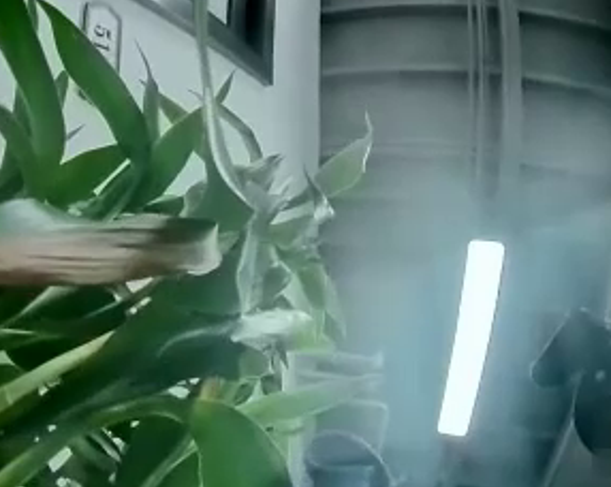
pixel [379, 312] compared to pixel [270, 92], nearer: pixel [270, 92]
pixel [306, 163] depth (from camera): 2.3 m
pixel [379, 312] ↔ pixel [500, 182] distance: 1.3 m
